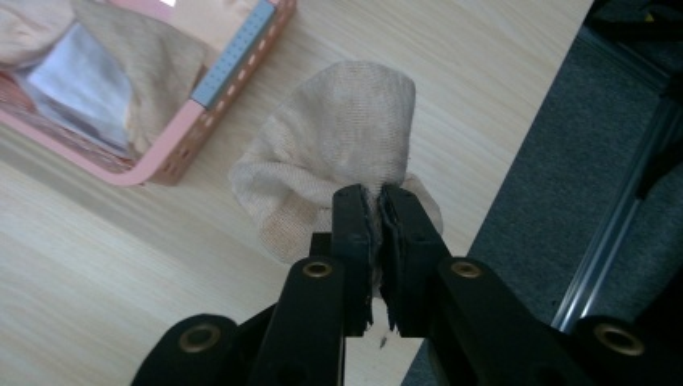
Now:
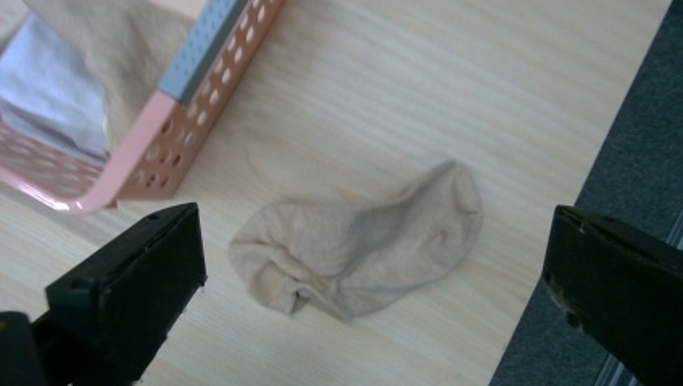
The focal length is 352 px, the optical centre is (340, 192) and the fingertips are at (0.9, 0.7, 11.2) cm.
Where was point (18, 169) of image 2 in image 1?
[72, 148]
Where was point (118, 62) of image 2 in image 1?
[151, 73]
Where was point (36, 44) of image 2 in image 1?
[74, 50]
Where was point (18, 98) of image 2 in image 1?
[58, 94]
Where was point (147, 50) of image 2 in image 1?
[171, 65]
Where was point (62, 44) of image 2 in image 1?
[95, 52]
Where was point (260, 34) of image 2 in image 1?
[258, 59]
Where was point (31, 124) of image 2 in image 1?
[60, 115]
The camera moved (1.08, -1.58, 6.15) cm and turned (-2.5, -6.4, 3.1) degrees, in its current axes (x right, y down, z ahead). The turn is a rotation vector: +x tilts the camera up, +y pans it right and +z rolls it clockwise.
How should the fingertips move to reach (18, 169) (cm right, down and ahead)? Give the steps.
Match in image 1: (72, 148)
Lens distortion: small
Corrected for the turn = (72, 148) rotated by (2.5, 6.4, -3.1) degrees = (126, 149)
Disparity in x = 126 - 18 = 108 px
Pixels from centre = 126 - 340 = -214 px
Depth = (focal length * move right - pixels from centre * move ahead) / disparity = (352 * 1.08 - (-214) * 6.15) / 108 = (380.16 - (-1316.1)) / 108 = 1696.26 / 108 = 15.7 cm
Right of the camera ~ -14.6 cm
Down from the camera ~ -1.0 cm
Offset = (right, down, depth) - fingertips = (-14.6, -1.0, 15.7) - (0.9, 0.7, 11.2) = (-15.5, -1.7, 4.5) cm
Between the fingers? no
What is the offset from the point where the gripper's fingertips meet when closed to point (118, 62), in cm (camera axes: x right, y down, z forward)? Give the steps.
Match in image 1: (151, 73)
Lens distortion: small
Corrected for the turn = (151, 73) rotated by (2.5, 6.4, -3.1) degrees = (190, 71)
Disparity in x = 190 - 118 = 72 px
Pixels from centre = 190 - 340 = -150 px
Depth = (focal length * move right - pixels from centre * move ahead) / disparity = (352 * 1.08 - (-150) * 6.15) / 72 = (380.16 - (-922.5)) / 72 = 1302.66 / 72 = 18.1 cm
Right of the camera ~ -11.6 cm
Down from the camera ~ -6.8 cm
Offset = (right, down, depth) - fingertips = (-11.6, -6.8, 18.1) - (0.9, 0.7, 11.2) = (-12.5, -7.5, 6.9) cm
Between the fingers? no
